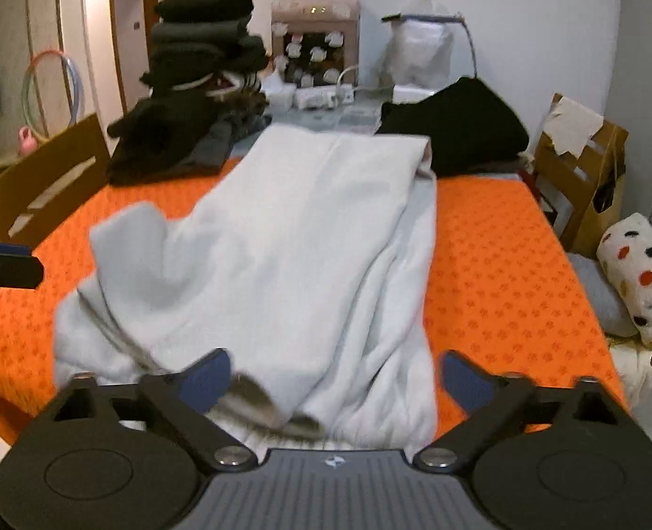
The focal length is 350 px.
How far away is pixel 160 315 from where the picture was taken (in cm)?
25.7

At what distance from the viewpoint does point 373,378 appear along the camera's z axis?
21.6 cm

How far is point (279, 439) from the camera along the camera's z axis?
8.34 inches

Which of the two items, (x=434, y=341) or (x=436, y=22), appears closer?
(x=434, y=341)

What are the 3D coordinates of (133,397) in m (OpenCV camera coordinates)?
(-0.051, 0.034, 0.078)

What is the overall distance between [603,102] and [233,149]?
148.3 centimetres

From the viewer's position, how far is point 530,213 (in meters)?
0.505

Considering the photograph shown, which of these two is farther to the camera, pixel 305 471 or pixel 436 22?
pixel 436 22

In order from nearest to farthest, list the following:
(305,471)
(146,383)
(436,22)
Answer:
(305,471)
(146,383)
(436,22)

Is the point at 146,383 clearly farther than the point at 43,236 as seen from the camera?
No

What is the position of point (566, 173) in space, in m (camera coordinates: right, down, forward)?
(0.854, -0.330, 1.014)

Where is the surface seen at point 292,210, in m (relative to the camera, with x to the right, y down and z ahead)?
(-0.036, -0.060, 0.381)

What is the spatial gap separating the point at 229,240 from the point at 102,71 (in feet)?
9.774

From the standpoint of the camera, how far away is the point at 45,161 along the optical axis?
22.31 inches

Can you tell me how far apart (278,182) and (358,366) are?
28.0cm

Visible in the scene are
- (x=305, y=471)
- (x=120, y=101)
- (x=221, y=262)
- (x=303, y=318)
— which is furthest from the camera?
(x=120, y=101)

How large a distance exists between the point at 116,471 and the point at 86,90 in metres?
3.186

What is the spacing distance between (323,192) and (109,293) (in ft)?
0.862

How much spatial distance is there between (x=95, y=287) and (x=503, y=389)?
29.0cm

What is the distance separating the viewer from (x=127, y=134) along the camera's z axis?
0.527 meters

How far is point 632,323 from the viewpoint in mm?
639

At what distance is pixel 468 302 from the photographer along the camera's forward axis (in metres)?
0.349

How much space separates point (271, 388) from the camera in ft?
0.669
